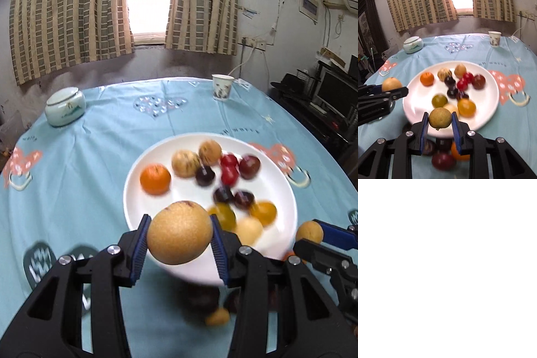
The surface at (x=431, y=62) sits 43 centimeters from the camera.
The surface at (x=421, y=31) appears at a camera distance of 115 centimeters.
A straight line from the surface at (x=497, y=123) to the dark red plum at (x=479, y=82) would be 12 centimeters long.
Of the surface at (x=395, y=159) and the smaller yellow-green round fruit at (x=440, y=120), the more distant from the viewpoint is the smaller yellow-green round fruit at (x=440, y=120).
